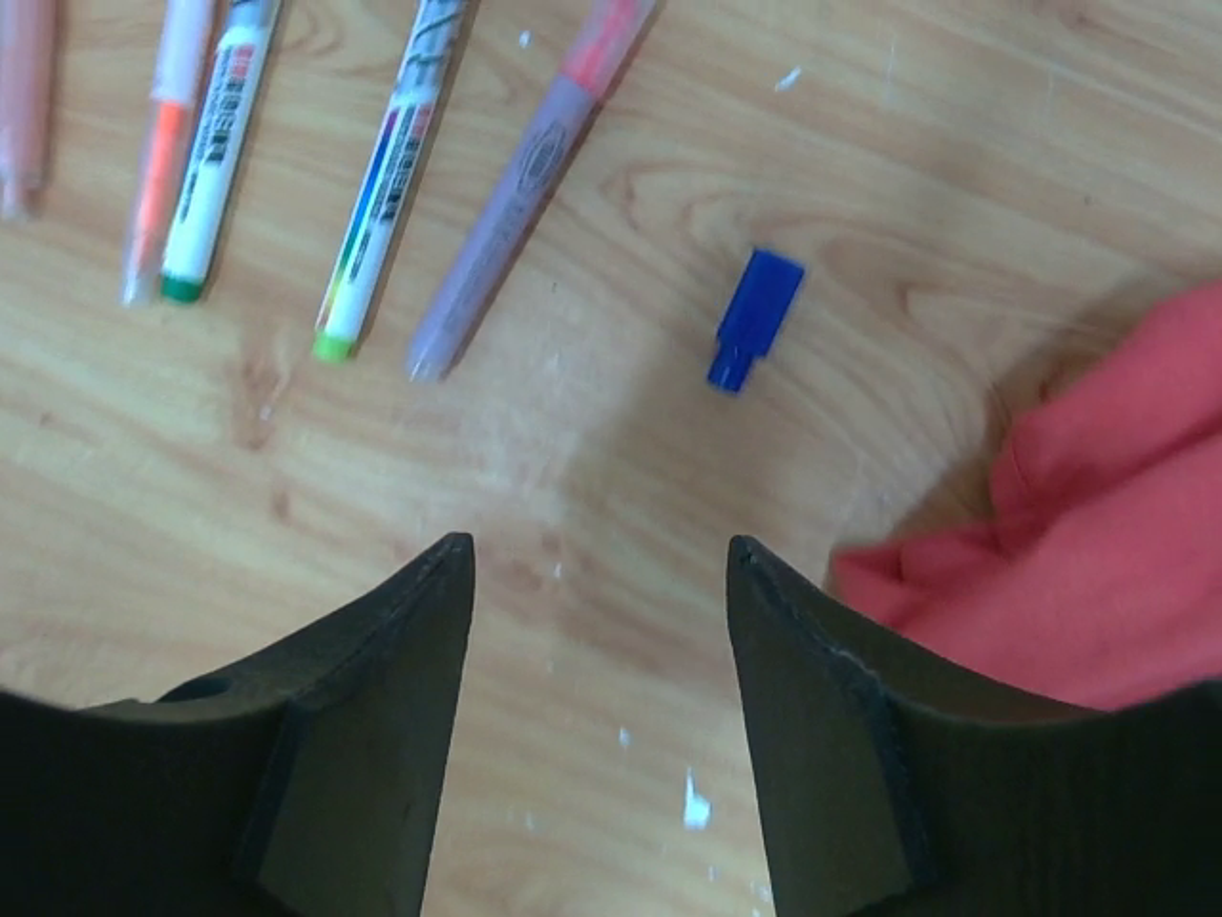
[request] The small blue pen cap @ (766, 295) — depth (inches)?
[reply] 7 inches
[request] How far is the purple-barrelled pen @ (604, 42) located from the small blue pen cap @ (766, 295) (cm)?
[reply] 7 centimetres
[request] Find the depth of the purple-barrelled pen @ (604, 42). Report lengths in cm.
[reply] 17 centimetres
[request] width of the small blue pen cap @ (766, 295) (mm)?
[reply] 13 millimetres
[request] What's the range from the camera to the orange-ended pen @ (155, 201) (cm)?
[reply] 19 centimetres
